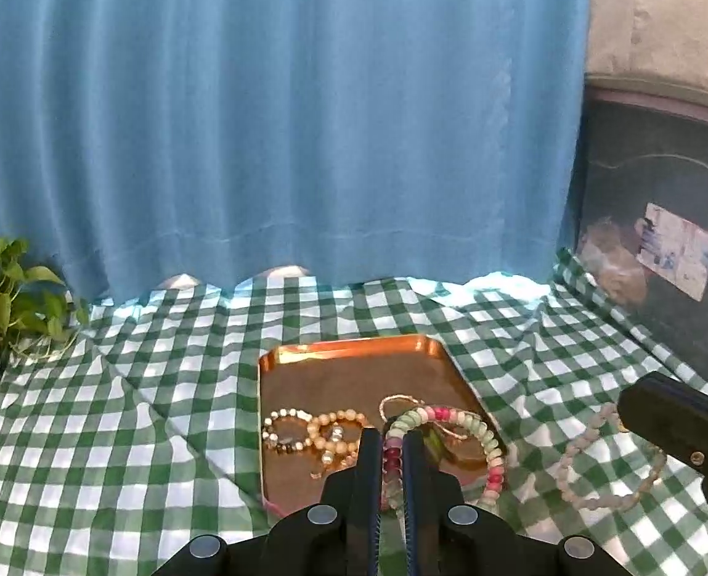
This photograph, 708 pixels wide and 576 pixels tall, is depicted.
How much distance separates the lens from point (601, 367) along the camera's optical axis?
1.574ft

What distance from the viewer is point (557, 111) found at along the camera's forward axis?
539mm

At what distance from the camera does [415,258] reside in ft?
2.167

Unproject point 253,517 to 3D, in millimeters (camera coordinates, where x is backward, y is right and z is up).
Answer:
(-289, -96, -202)

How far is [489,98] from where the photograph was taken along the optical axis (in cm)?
53.2

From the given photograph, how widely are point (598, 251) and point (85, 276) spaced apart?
982 mm

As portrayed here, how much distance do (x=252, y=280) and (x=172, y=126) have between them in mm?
321

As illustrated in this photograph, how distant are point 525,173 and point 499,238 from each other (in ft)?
0.436

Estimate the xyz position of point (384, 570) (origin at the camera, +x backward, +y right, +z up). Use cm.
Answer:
(-24.6, 2.0, -22.9)

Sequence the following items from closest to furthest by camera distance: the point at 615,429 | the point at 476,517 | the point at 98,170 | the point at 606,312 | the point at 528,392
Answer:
the point at 476,517
the point at 615,429
the point at 528,392
the point at 98,170
the point at 606,312

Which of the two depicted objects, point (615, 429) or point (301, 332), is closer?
point (615, 429)

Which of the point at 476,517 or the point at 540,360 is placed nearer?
the point at 476,517

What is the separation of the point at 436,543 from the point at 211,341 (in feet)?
1.730

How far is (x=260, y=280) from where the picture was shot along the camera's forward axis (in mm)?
704

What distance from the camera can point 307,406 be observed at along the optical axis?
430 mm

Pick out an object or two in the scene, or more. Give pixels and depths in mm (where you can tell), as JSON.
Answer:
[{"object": "blue curtain", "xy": [265, 108], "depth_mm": 554}, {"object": "copper tray", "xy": [339, 364], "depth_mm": 502}, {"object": "green checked cloth", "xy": [80, 447], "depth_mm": 341}, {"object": "pale bead bracelet", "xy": [604, 472]}]

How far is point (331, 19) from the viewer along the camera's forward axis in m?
0.459

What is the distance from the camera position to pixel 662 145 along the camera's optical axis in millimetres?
423
